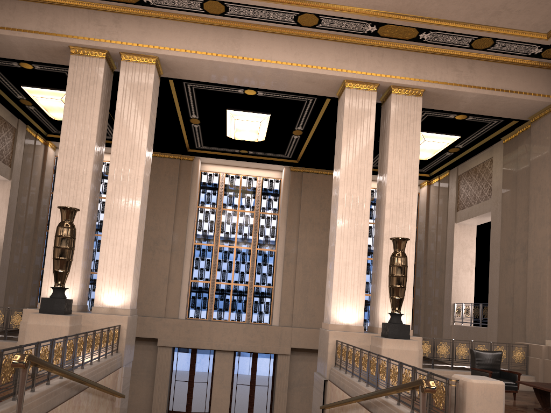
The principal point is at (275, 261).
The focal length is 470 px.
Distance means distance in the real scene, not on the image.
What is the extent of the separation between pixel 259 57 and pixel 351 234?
13.7ft

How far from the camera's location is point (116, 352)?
29.5 feet

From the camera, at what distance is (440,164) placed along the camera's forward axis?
15862 mm

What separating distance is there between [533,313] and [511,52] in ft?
19.0

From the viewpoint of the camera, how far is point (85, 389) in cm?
671

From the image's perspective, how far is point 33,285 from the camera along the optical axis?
625 inches

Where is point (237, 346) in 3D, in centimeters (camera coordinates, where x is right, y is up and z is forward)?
(-127, -284, 1582)

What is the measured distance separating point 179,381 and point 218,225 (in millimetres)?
5616

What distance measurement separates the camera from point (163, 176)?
16418 millimetres

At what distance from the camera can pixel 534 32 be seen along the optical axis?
965cm

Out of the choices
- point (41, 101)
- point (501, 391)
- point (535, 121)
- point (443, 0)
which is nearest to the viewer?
point (501, 391)

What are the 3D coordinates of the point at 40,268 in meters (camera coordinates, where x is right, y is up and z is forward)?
(-8.09, -0.25, 16.32)

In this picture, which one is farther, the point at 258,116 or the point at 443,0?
the point at 258,116

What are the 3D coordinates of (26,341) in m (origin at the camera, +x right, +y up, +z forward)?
(-4.02, -1.30, 7.65)

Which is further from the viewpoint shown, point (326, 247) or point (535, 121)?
point (326, 247)

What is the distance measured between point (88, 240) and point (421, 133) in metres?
9.15

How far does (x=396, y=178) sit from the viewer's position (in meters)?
10.2

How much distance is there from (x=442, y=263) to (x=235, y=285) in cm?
715

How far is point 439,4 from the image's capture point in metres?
9.02

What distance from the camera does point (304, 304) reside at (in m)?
16.5

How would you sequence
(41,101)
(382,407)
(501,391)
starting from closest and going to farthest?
(501,391)
(382,407)
(41,101)

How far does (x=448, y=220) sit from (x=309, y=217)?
15.4 feet

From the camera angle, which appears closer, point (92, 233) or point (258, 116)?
point (92, 233)
